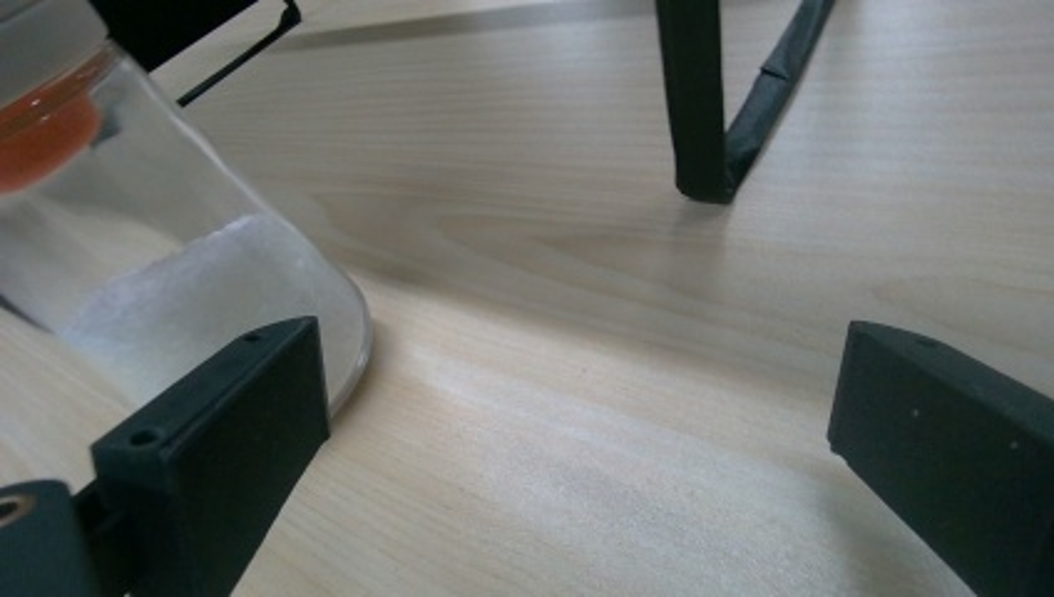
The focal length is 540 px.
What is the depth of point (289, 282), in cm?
13.6
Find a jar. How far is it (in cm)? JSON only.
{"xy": [155, 262], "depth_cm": 11.1}
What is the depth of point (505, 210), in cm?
20.3
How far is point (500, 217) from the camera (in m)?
0.20
